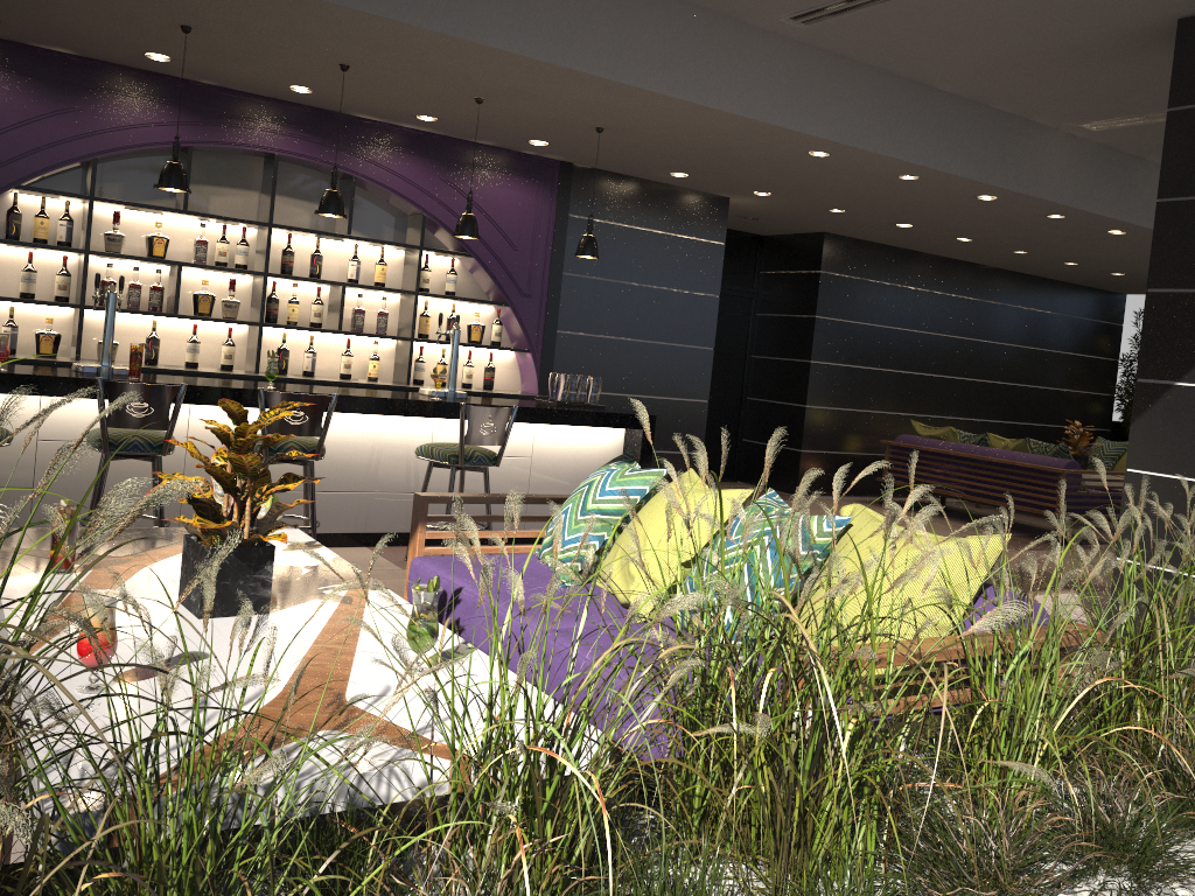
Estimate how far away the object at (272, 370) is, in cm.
565.8
